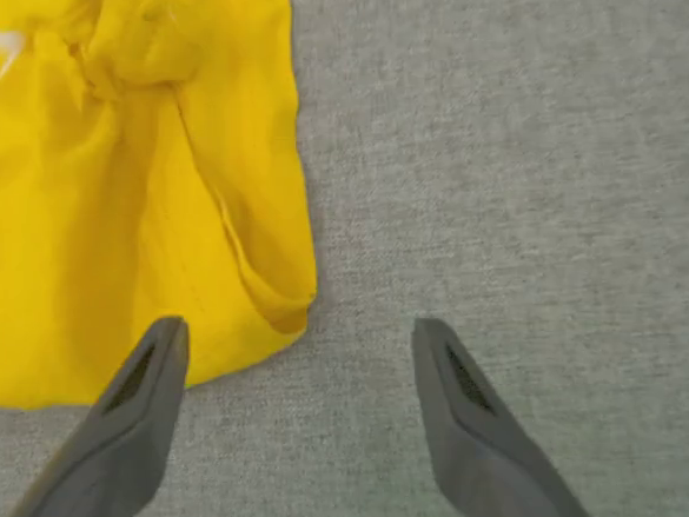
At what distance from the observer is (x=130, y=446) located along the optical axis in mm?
76

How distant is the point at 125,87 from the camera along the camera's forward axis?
0.132 metres

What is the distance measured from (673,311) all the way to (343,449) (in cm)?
7.4

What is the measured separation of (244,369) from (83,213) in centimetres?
5.1

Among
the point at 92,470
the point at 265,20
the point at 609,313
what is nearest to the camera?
the point at 92,470

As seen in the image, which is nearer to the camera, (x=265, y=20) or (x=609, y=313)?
(x=609, y=313)

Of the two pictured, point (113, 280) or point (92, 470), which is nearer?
point (92, 470)

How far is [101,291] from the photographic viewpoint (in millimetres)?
131

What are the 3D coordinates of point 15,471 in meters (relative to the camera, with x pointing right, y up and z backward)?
(-0.081, -0.053, -0.137)

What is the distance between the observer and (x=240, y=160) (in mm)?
136

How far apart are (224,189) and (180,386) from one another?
53mm

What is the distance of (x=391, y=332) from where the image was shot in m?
0.129

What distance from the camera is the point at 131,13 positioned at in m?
0.119

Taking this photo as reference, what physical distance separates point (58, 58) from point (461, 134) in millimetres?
93

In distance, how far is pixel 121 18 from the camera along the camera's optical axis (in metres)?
0.119

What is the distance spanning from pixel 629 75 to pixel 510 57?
0.087 ft

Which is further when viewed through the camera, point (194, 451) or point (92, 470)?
point (194, 451)

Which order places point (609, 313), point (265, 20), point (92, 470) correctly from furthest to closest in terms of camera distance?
point (265, 20) > point (609, 313) > point (92, 470)

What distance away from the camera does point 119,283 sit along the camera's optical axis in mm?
133

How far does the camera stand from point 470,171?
0.135 metres

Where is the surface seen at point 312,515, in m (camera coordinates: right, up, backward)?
(-0.007, -0.055, -0.125)

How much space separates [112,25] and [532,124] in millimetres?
95

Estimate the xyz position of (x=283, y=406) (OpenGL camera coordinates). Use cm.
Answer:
(-1.4, -3.3, -13.0)
